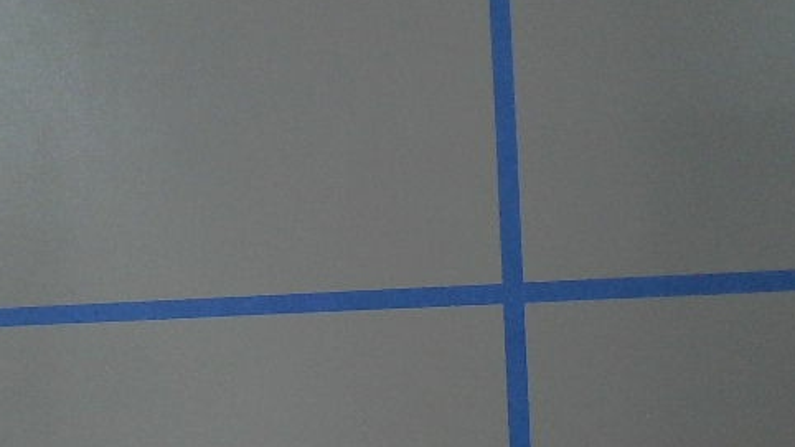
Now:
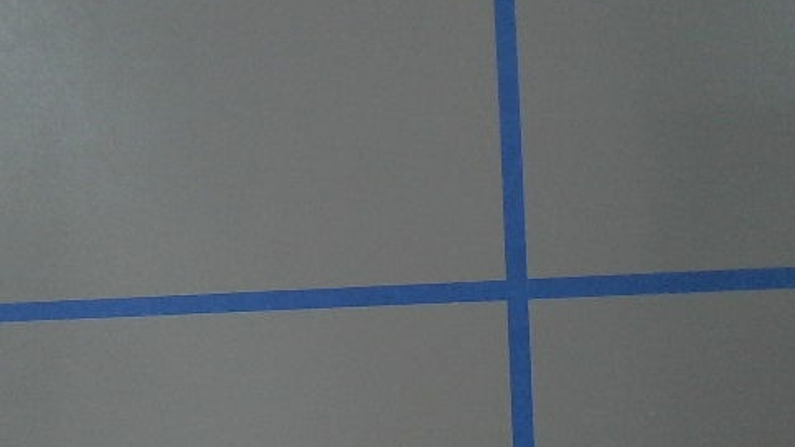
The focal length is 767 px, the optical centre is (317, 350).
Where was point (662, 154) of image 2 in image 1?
[656, 158]
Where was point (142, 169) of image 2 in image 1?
[140, 174]
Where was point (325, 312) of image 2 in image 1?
[323, 316]
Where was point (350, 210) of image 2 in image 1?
[347, 214]
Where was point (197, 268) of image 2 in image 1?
[195, 272]
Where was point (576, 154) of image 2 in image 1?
[571, 158]
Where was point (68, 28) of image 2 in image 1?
[66, 35]
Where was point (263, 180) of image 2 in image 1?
[260, 185]
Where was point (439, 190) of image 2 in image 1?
[435, 194]
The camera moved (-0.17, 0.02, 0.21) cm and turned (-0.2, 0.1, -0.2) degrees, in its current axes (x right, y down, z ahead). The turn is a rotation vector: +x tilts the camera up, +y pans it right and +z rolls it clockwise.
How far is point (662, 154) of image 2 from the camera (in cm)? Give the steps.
Match in image 1: (656, 158)
Lens distortion: small
With the camera's turn undone = (656, 158) rotated by (0.2, -0.1, 0.2) degrees = (655, 156)
Disparity in x = 655 − 662 = -7 px, too small to triangulate
Estimated depth ≈ 36.3 cm
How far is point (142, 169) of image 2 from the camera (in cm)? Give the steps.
Match in image 1: (140, 174)
Lens distortion: small
With the camera's turn undone = (140, 174) rotated by (0.2, -0.1, 0.2) degrees = (139, 170)
Disparity in x = 139 − 142 = -3 px, too small to triangulate
Estimated depth ≈ 40.0 cm
